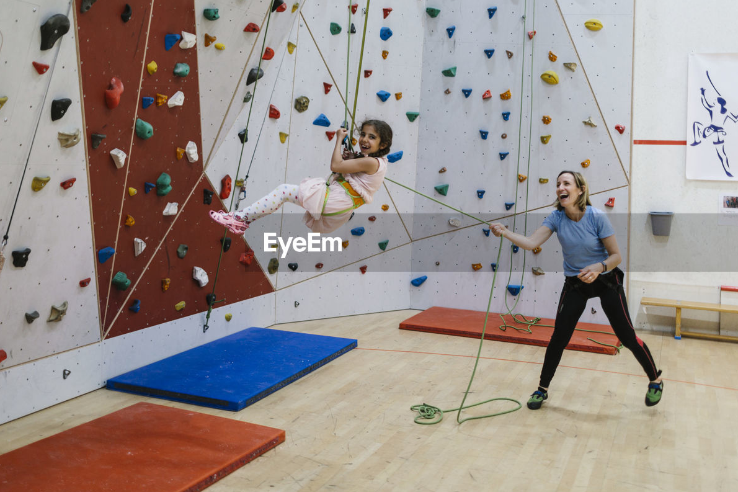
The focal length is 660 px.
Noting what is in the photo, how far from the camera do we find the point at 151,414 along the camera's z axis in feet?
10.1

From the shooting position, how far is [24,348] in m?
3.09

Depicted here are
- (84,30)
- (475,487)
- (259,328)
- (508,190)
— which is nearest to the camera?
(475,487)

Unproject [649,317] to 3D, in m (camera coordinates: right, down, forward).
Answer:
(2.29, 0.58, 5.37)

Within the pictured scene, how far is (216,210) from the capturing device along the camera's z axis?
425cm

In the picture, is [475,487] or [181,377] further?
[181,377]

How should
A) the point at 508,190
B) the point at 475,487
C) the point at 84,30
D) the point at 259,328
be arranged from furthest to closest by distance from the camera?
the point at 508,190 → the point at 259,328 → the point at 84,30 → the point at 475,487

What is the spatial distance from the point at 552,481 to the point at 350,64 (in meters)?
3.61

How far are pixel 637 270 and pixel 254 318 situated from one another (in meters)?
3.10

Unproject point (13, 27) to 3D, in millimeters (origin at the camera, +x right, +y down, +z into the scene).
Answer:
(-1518, -932, 2784)

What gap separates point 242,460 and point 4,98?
1832 millimetres

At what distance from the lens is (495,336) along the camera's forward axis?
4945mm

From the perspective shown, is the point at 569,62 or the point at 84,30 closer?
the point at 84,30

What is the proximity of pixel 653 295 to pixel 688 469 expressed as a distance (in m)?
2.83

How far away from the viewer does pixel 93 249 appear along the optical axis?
3396mm

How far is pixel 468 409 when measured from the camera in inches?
135

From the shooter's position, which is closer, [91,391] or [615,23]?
[91,391]

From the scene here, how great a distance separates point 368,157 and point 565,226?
3.54 feet

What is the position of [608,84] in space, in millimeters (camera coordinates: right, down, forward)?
(1940, -1305, 5320)

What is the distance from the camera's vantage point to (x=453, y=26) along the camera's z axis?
566 centimetres

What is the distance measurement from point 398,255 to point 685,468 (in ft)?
11.1

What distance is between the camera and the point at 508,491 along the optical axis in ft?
8.19

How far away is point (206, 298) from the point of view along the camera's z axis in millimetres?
4307
